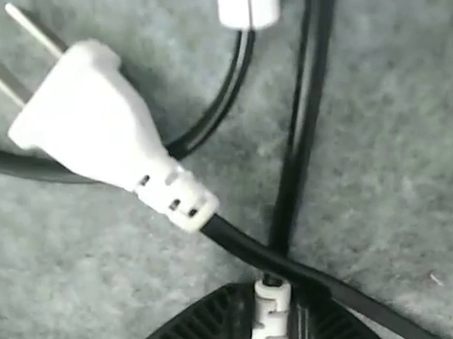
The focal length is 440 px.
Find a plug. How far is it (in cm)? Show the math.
Pixel: (86, 116)
Endpoints: (74, 172), (122, 76)
Span in pixels = sqrt((122 - 74)**2 + (172 - 76)**2) = 107 px
Real span ~ 2.1 cm
Distance from the camera = focal length * real span / span in pixels = 440 * 2.1 / 107 = 8.6 cm
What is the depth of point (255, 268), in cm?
11.2
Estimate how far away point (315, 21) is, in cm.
8.4
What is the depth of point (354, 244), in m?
0.110
